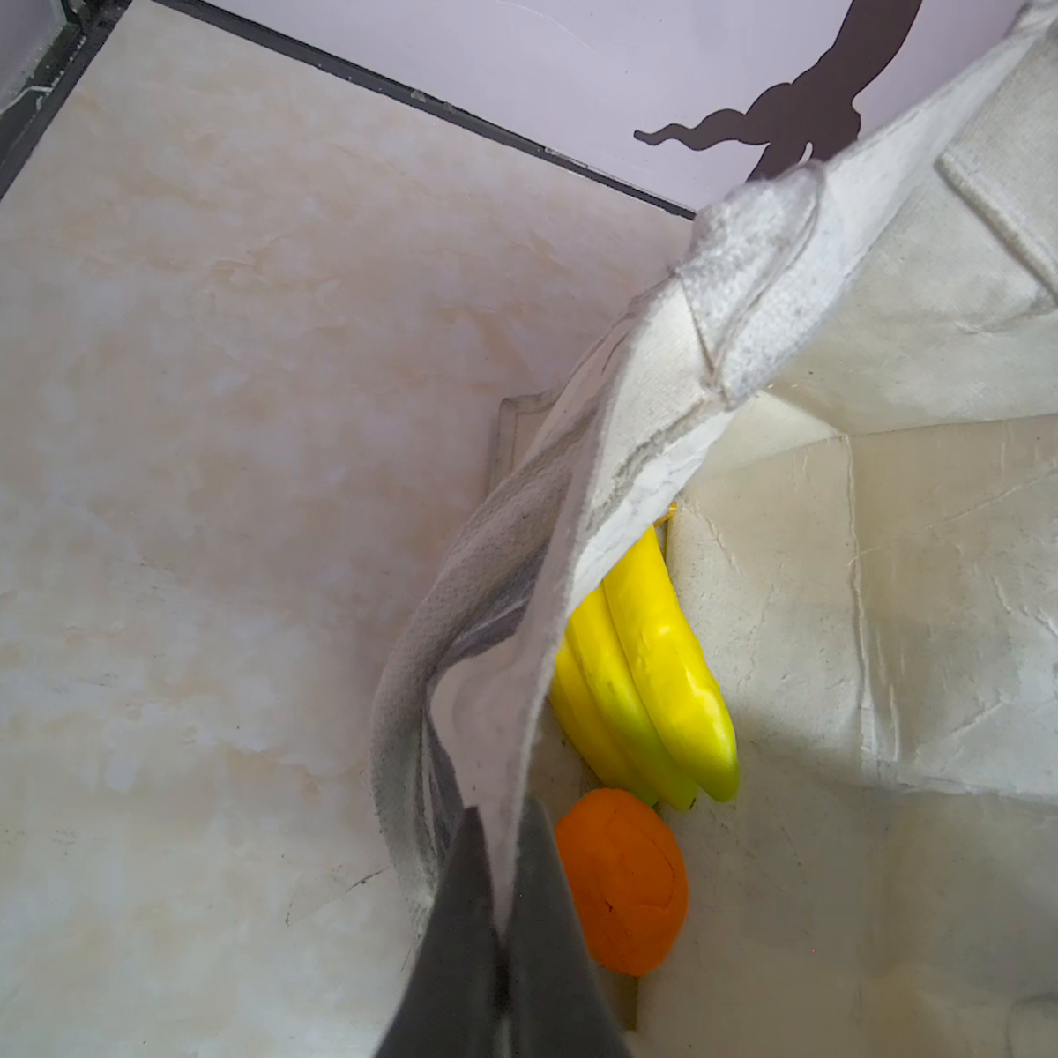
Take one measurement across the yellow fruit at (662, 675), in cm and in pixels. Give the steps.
Actual size ≈ 3.5 cm
Edge pixels: (635, 687), (704, 659)
Apparent size = √((704 - 635)² + (687 - 659)²) = 74 px
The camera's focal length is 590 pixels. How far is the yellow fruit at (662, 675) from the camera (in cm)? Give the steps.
Distance from the camera = focal length · actual size / apparent size = 590 · 3.5 / 74 = 27.9 cm
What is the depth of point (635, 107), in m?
0.519
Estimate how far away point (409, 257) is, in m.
0.439
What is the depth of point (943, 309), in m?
0.186
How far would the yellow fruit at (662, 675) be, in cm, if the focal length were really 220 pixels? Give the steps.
Distance from the camera = focal length · actual size / apparent size = 220 · 3.5 / 74 = 10.4 cm
